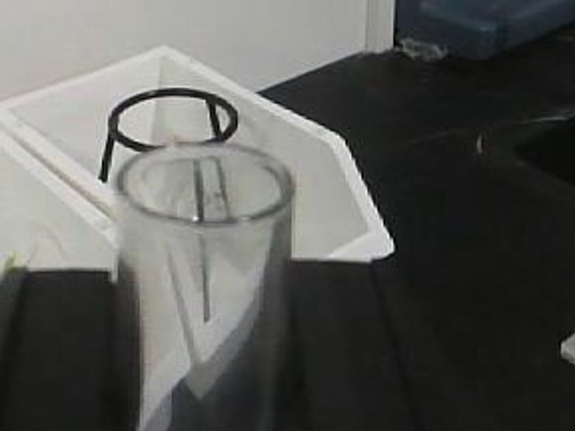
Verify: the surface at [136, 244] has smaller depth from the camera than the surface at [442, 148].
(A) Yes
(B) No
A
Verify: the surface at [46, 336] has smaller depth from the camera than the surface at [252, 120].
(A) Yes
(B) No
A
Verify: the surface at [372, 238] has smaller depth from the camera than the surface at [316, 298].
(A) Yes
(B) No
B
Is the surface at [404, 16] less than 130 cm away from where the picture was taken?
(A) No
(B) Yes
B
